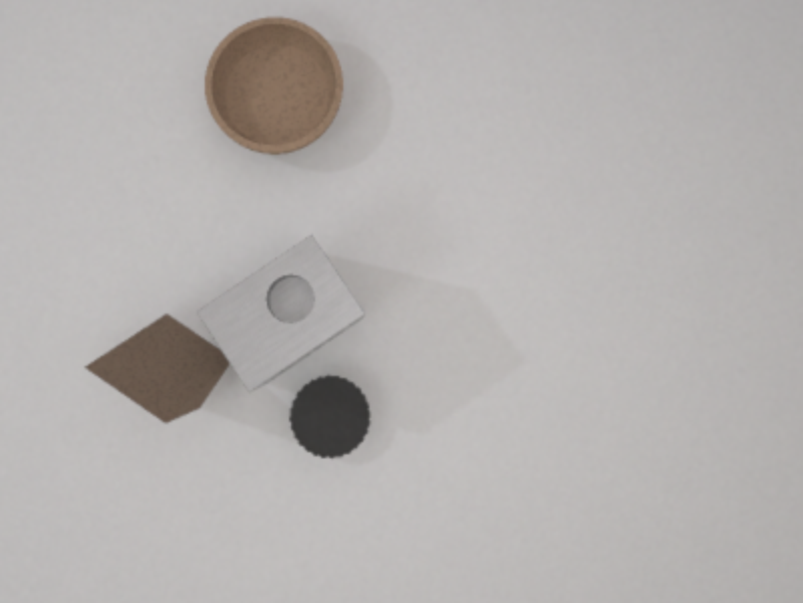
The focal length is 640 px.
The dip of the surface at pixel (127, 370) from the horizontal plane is 63°.
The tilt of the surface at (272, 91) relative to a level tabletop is 0°.
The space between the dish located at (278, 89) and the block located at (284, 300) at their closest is 0.065 m.
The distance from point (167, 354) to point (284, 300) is 0.085 m.
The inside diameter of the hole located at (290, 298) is 0.027 m.
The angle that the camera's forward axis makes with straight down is 6°.
